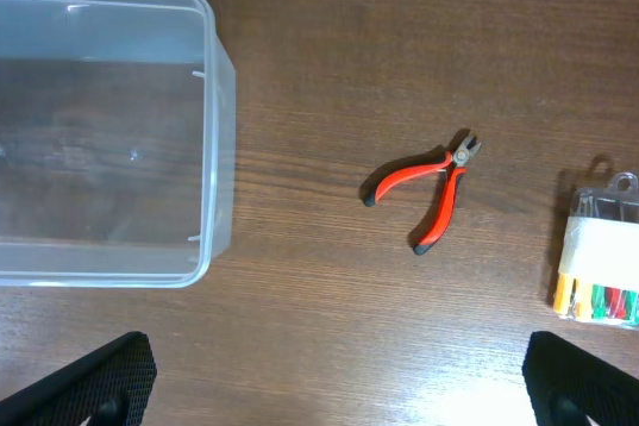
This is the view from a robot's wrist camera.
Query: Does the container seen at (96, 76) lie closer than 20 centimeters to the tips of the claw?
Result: No.
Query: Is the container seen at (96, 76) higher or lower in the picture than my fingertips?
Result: Higher.
